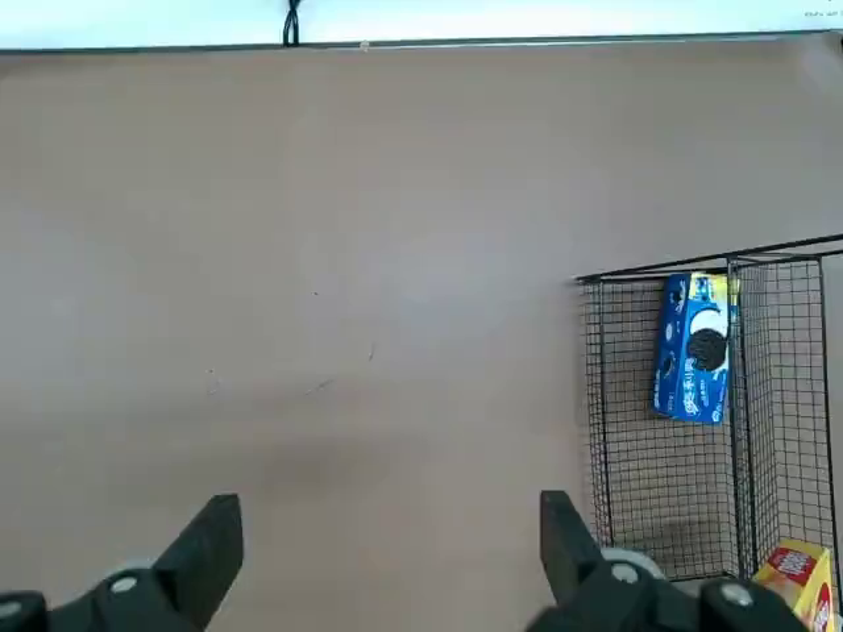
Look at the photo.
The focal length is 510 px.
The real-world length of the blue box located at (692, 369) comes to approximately 17.2 centimeters.
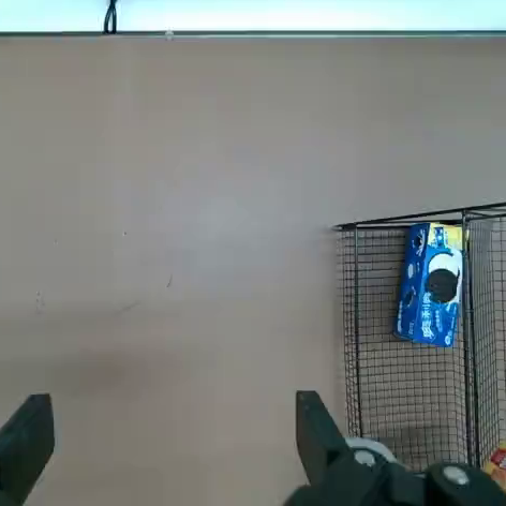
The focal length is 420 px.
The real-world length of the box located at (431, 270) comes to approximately 17.1 centimeters.
